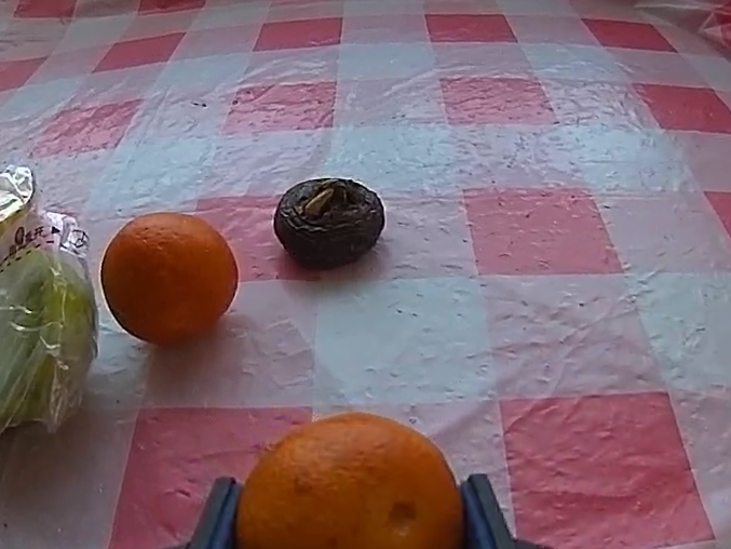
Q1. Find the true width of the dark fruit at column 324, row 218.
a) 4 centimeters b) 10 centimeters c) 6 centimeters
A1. a)

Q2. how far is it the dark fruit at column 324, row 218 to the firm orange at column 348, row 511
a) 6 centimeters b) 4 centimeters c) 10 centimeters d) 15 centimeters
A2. d)

